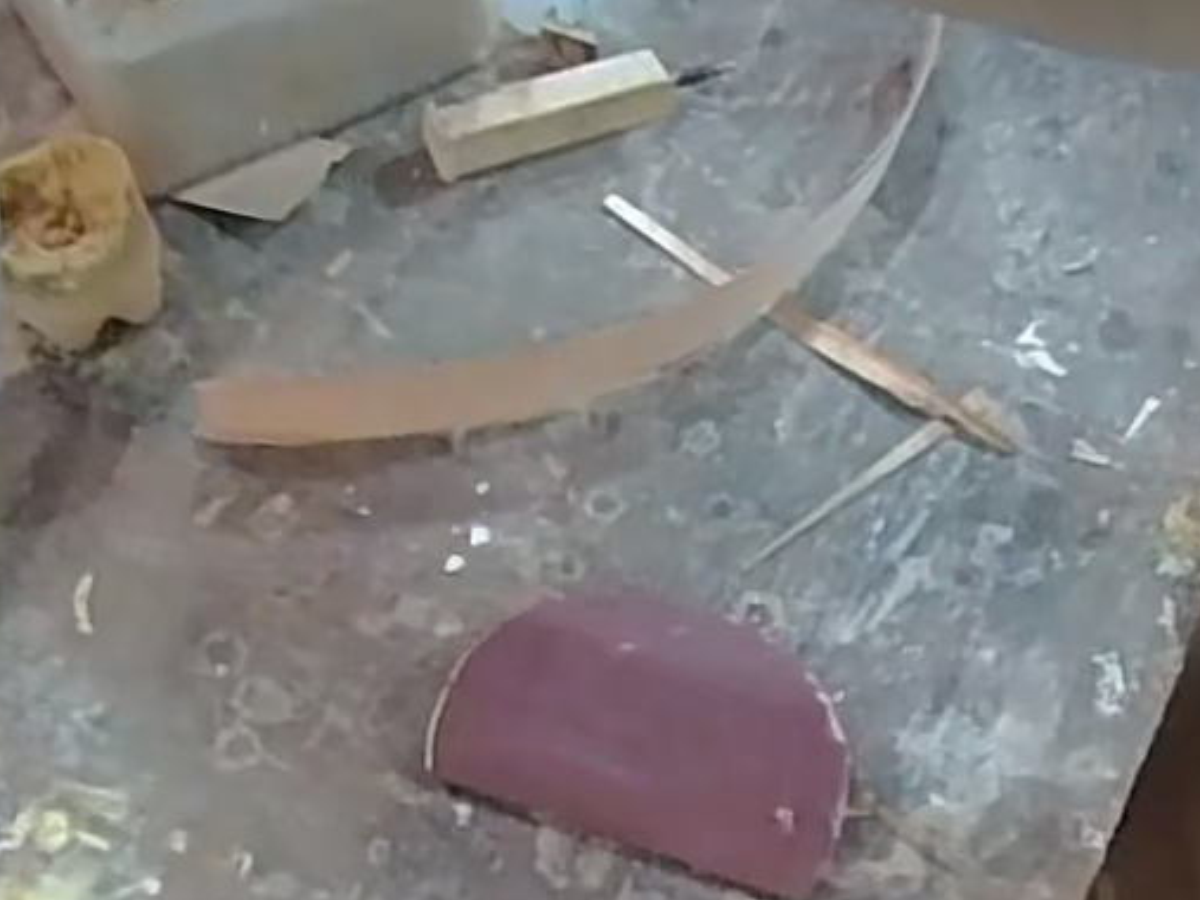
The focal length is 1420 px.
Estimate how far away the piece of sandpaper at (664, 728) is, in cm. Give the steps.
Edges: (457, 664), (848, 798)
Physical span ~ 12.4 cm
Apparent span = sqrt((848 - 457)**2 + (798 - 664)**2) = 413 px
Distance from the camera = focal length * physical span / apparent span = 1420 * 12.4 / 413 = 42.6 cm
